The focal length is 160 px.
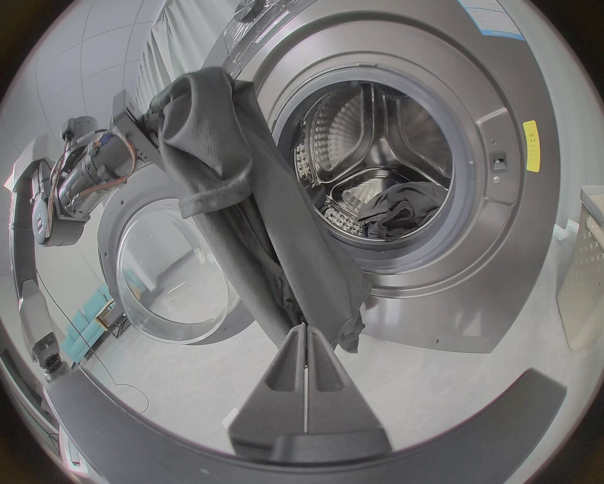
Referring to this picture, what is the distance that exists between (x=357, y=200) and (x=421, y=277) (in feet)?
1.257

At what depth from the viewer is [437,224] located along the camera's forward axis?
0.691ft

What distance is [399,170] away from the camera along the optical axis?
0.404m

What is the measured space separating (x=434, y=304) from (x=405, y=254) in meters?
0.125

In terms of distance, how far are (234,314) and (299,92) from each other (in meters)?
0.452

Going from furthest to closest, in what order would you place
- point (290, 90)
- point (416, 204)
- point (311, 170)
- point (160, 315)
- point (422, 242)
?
point (311, 170) > point (160, 315) > point (416, 204) > point (422, 242) > point (290, 90)

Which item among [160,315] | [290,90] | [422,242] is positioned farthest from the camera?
[160,315]

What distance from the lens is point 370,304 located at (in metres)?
0.352

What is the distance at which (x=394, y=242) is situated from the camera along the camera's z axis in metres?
0.298

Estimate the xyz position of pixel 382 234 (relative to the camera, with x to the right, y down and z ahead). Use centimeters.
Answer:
(16.3, -1.3, 31.8)

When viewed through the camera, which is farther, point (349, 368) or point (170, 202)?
point (349, 368)

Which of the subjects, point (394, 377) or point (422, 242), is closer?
point (422, 242)

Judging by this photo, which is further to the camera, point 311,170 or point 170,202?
point 311,170

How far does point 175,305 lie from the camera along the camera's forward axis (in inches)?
12.43

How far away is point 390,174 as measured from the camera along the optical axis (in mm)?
430

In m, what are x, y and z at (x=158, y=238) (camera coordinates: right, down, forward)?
(-0.298, -0.005, 0.268)

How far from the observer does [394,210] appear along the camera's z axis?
0.291 m

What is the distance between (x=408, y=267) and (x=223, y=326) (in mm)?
426

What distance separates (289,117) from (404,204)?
0.801 ft

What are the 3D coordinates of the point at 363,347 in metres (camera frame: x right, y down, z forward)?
(0.190, 0.334, 0.440)

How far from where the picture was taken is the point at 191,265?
0.310 metres

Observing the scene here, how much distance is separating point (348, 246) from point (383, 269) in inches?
3.97

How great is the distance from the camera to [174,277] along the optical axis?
30.2 centimetres
